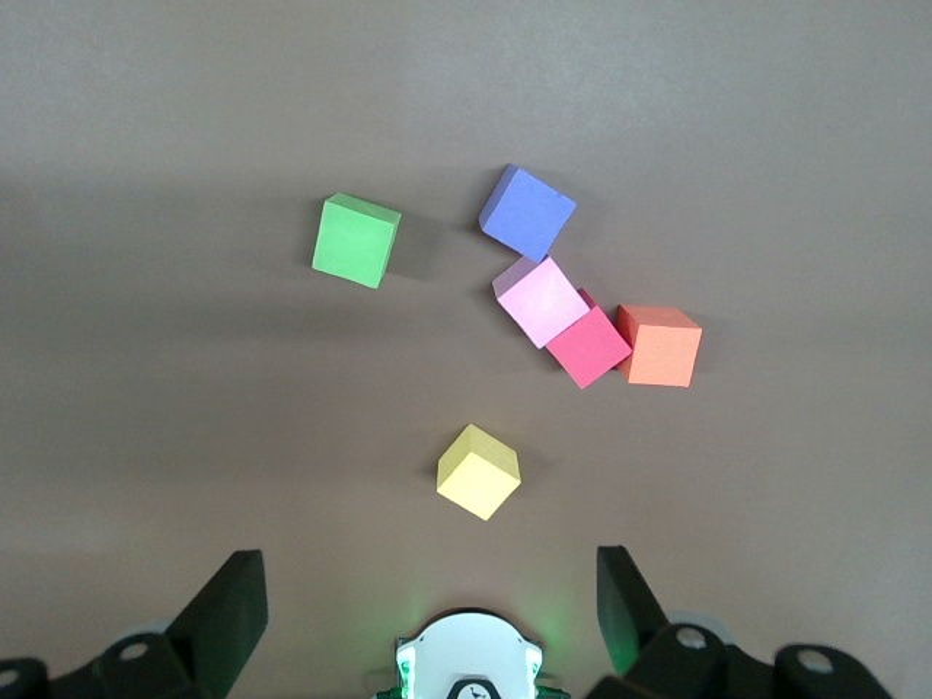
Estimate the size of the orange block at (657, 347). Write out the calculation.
Real size ≈ 7.6 cm
Edge pixels: (655, 383), (660, 307)
Size in pixels = √((660 - 655)² + (383 - 307)²) = 76 px
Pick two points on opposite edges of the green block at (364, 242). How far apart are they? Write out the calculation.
Real size ≈ 6.0 cm
Edge pixels: (319, 228), (389, 250)
Size in pixels = √((389 - 319)² + (250 - 228)²) = 73 px
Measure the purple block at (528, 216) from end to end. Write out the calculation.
Real size ≈ 6.4 cm
Edge pixels: (493, 194), (557, 234)
Size in pixels = √((557 - 493)² + (234 - 194)²) = 75 px
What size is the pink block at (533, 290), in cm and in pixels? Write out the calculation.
Real size ≈ 7.8 cm
Edge pixels: (513, 265), (563, 329)
Size in pixels = √((563 - 513)² + (329 - 265)²) = 81 px
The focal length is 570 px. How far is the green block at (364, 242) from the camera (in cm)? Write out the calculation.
Depth = focal length · real size / size in pixels = 570 · 6.0 / 73 = 46.8 cm
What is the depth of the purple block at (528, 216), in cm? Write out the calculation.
Depth = focal length · real size / size in pixels = 570 · 6.4 / 75 = 48.6 cm
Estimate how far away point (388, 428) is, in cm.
61.1
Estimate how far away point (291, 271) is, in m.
0.544
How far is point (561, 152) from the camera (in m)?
0.509
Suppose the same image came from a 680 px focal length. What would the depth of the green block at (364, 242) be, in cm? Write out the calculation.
Depth = focal length · real size / size in pixels = 680 · 6.0 / 73 = 55.9 cm
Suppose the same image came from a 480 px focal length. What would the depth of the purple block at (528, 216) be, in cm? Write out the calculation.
Depth = focal length · real size / size in pixels = 480 · 6.4 / 75 = 41.0 cm
